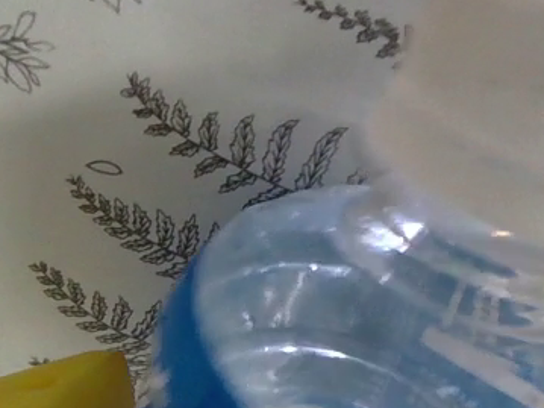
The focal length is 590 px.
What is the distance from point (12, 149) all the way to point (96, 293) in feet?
0.096

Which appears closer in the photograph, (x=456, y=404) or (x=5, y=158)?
(x=456, y=404)

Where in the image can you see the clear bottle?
(391, 402)

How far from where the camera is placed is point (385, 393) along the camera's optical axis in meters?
0.076

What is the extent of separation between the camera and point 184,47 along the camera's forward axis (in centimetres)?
8.9

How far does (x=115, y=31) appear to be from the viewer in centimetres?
8.8

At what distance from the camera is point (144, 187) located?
0.100m

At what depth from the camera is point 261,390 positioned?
7.8 cm

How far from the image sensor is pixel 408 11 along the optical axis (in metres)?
0.086

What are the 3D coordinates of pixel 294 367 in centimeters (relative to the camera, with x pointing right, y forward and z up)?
(0.3, 8.0, -2.1)

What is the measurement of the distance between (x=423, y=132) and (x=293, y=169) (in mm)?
22

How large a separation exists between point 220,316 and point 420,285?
29 millimetres

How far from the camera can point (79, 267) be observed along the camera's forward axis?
0.107 meters

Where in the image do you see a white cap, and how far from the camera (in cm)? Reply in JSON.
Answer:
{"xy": [543, 129], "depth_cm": 8.7}

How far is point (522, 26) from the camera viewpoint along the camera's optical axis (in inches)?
3.31

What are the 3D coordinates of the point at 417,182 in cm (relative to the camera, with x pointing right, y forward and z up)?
(2.3, 9.1, 0.3)

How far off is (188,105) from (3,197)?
0.034 m
